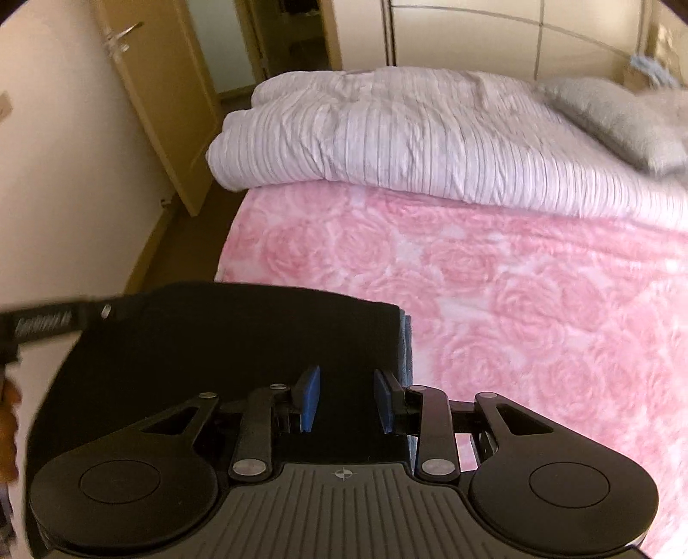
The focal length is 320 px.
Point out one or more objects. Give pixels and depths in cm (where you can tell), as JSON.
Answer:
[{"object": "pink rose-patterned blanket", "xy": [516, 301], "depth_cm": 43.5}, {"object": "folded black garment", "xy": [224, 361]}]

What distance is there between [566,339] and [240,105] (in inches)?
108.74

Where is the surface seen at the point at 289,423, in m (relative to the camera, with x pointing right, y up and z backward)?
(-0.017, -0.039, -0.095)

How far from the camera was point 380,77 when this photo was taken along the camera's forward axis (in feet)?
2.32

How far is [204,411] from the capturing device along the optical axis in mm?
79

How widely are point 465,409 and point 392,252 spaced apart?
0.43 metres

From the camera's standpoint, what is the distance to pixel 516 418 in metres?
0.08

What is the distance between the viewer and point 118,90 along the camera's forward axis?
35.90 inches

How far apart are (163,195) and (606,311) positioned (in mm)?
1740

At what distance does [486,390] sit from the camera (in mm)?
369

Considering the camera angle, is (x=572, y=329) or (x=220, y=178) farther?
(x=220, y=178)

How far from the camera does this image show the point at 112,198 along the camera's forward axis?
1025mm

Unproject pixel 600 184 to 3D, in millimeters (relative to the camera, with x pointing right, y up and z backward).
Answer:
(486, 218, -436)

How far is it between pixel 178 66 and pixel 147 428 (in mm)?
1761

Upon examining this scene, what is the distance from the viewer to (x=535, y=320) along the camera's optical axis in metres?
0.41

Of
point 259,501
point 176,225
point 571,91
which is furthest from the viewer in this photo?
point 176,225

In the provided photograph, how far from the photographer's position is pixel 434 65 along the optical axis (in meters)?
1.40

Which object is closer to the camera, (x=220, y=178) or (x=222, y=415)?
(x=222, y=415)
